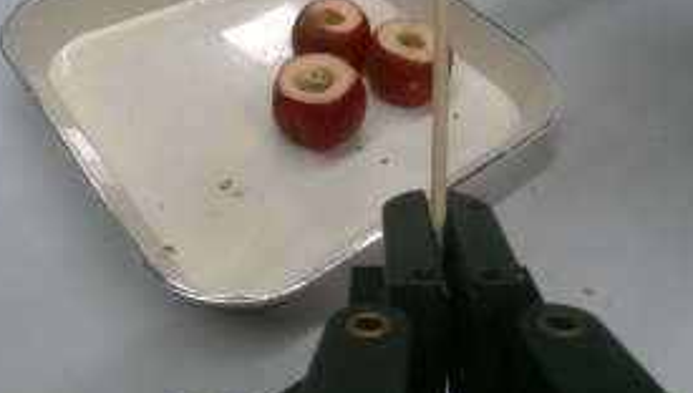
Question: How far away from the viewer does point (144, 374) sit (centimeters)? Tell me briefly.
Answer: The z-distance from the camera to point (144, 374) is 13.7 centimeters.

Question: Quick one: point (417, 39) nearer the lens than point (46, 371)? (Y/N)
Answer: N

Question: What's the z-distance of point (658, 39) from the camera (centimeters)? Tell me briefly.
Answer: From the lens, point (658, 39) is about 24.3 centimeters away.

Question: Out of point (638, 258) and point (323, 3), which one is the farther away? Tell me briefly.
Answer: Of point (638, 258) and point (323, 3), the one farther from the camera is point (323, 3).

